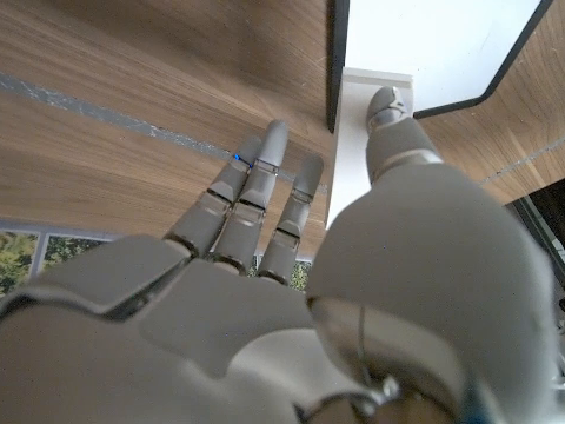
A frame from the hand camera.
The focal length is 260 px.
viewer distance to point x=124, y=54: 9.3 inches.
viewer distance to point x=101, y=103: 10.6 inches.
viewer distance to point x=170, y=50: 9.4 inches.
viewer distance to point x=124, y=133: 12.0 inches.
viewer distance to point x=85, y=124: 11.3 inches.
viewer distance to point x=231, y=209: 5.0 inches.
